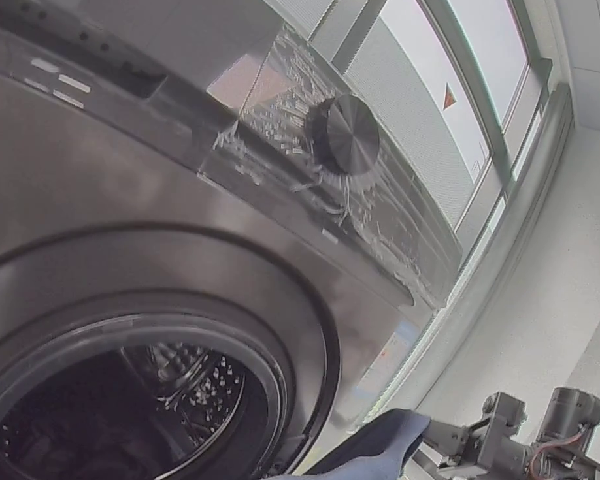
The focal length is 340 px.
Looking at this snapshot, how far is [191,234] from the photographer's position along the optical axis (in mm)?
219

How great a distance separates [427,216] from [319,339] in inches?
6.92

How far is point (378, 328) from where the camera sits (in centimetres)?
39.1

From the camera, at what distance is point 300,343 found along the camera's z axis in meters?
0.33

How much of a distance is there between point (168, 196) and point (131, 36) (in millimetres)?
93

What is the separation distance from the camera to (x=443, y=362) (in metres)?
2.10

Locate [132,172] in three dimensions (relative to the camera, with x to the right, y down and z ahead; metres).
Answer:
(-0.093, -0.043, 0.182)

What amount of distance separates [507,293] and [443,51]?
1.50 m

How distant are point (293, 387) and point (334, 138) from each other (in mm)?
249

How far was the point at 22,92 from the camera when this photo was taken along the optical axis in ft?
0.44

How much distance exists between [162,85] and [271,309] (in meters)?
0.19

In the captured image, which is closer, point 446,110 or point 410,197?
point 410,197

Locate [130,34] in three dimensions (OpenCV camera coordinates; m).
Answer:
(-0.079, -0.112, 0.155)

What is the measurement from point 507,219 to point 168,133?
96.94 inches

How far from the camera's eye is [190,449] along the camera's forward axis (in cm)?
40.6

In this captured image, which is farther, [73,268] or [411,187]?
[411,187]

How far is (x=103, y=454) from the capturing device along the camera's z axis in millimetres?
336

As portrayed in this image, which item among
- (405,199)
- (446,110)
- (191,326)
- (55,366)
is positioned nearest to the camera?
(55,366)

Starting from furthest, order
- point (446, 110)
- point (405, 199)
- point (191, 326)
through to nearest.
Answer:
point (446, 110)
point (405, 199)
point (191, 326)

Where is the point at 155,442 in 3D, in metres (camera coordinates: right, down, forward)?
(-0.193, 0.279, 0.385)

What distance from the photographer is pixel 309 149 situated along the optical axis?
247mm

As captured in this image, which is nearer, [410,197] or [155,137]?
[155,137]

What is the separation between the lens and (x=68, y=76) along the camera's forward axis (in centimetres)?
14.6
